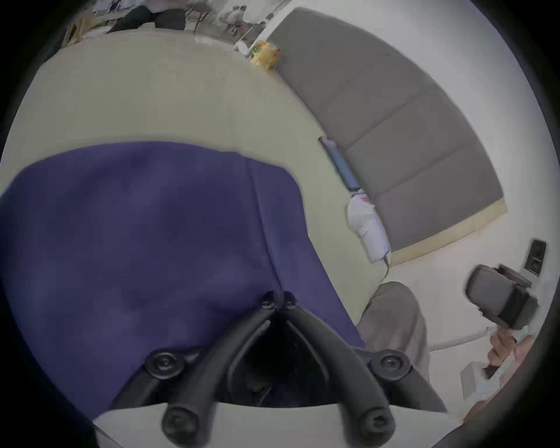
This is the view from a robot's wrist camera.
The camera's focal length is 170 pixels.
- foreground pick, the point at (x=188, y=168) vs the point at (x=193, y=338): The point at (x=193, y=338).
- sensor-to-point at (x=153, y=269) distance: 0.087 meters.
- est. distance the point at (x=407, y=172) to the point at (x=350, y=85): 0.303 meters.
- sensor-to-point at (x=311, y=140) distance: 0.352 meters.
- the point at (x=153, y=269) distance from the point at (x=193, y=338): 0.052 meters.
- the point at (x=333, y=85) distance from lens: 0.382 meters.
